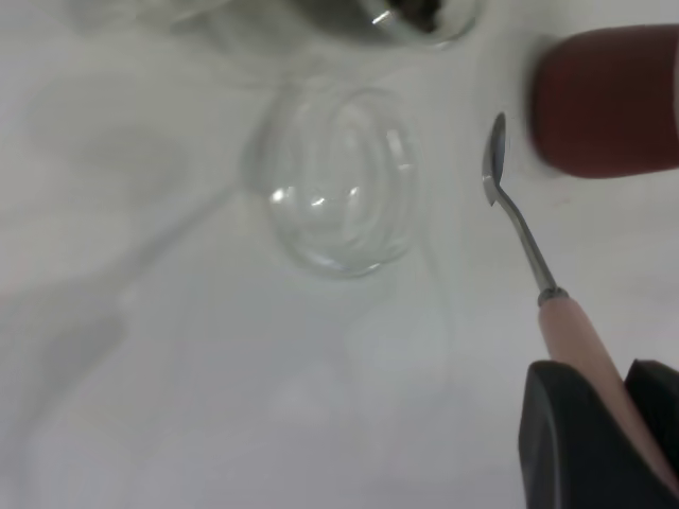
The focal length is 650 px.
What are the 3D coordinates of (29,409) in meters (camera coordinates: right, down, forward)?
(-0.094, 0.044, 0.195)

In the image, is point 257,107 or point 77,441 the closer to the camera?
point 77,441

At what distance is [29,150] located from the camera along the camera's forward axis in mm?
193

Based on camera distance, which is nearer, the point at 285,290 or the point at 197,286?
the point at 197,286

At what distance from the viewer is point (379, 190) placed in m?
0.311

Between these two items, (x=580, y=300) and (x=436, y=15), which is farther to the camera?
(x=580, y=300)

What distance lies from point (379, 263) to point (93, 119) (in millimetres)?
150

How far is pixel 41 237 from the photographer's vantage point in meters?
0.196

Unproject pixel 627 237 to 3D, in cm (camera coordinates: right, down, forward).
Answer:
(23.7, -2.1, 55.4)

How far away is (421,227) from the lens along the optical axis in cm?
33.9

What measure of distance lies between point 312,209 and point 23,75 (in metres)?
0.122

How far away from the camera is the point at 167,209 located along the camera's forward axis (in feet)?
0.744

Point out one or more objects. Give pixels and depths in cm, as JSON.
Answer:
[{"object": "pink spoon", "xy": [536, 275], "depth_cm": 43.8}]

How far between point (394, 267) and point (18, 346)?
0.178 metres

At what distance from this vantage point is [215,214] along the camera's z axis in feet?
0.795

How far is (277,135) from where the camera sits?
0.263 m

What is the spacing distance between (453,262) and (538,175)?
0.362ft

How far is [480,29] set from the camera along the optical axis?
14.66 inches
